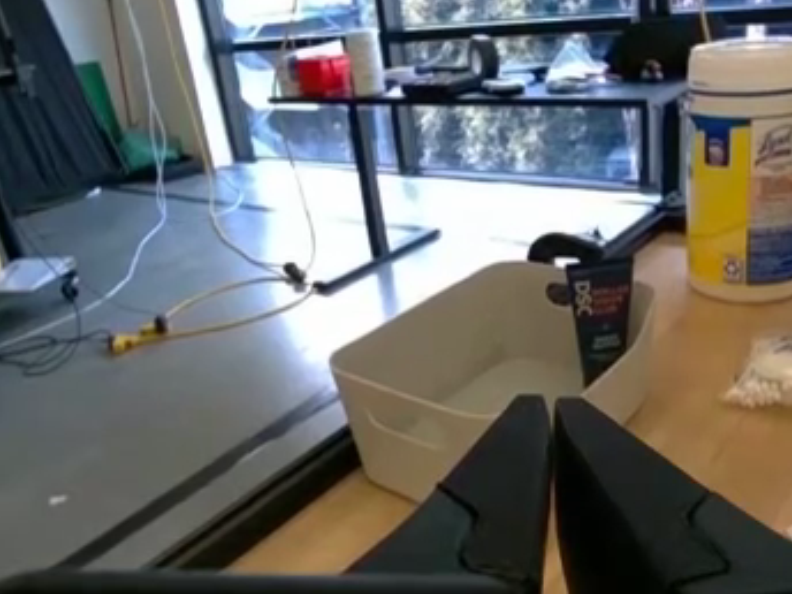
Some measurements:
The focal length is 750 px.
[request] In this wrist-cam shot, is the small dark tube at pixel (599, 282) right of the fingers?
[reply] Yes.
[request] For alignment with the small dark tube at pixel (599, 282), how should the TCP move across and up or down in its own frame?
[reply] Right: 6.9 centimetres and down: 10.2 centimetres.
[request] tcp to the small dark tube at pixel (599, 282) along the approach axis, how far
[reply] 36.7 centimetres.
